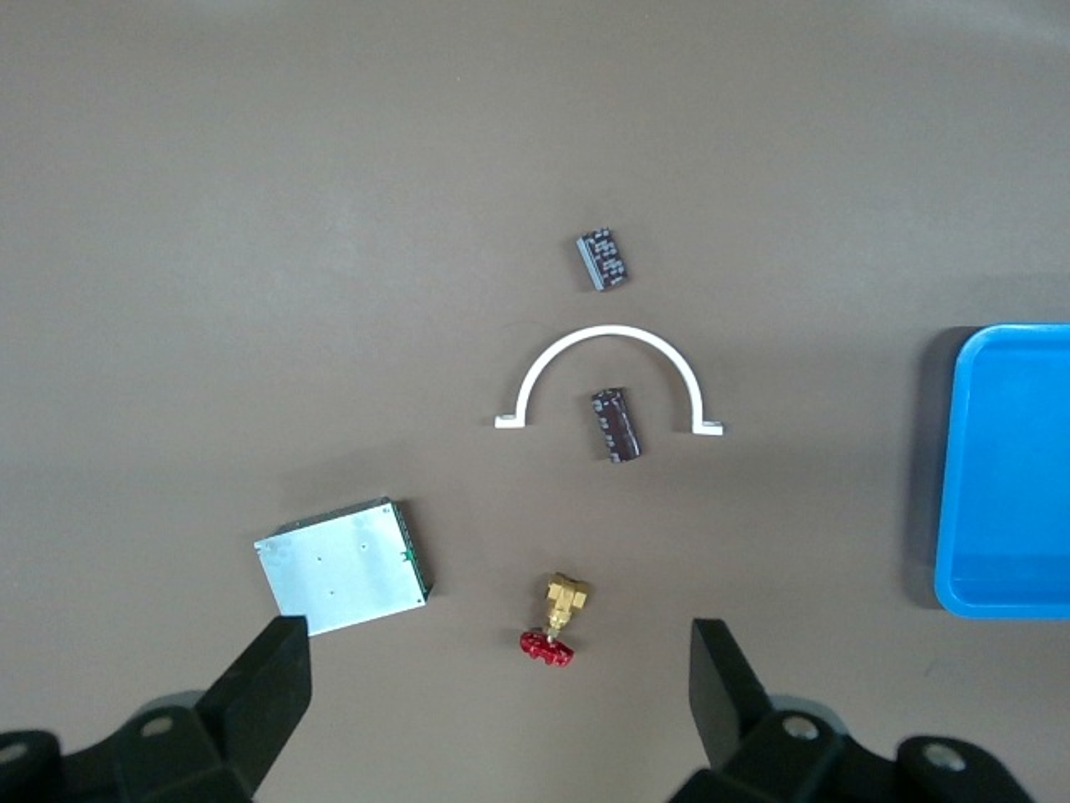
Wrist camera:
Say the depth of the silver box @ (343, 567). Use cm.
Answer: 57.3 centimetres
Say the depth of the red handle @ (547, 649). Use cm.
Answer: 58.8 centimetres
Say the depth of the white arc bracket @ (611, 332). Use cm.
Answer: 55.3 centimetres
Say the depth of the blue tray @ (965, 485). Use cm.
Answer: 59.1 centimetres
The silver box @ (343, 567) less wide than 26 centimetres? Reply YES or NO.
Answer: YES
